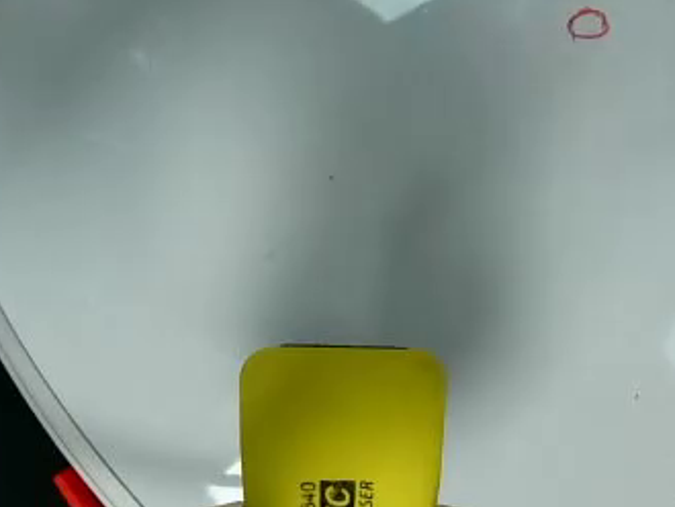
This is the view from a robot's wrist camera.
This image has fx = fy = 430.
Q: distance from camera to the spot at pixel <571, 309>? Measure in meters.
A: 0.173
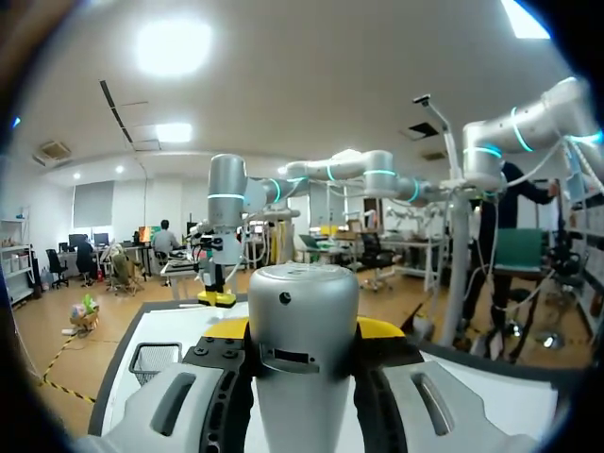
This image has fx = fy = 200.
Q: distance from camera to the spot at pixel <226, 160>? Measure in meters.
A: 0.452
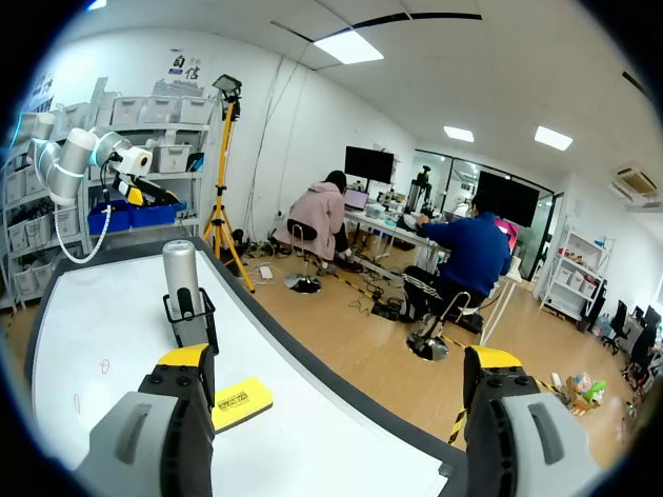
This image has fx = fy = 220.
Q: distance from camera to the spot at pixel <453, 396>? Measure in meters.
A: 1.047
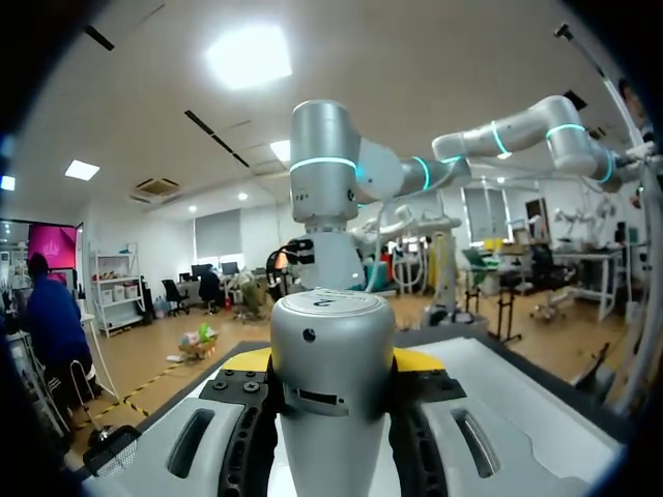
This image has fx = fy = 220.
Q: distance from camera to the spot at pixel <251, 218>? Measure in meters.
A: 5.021
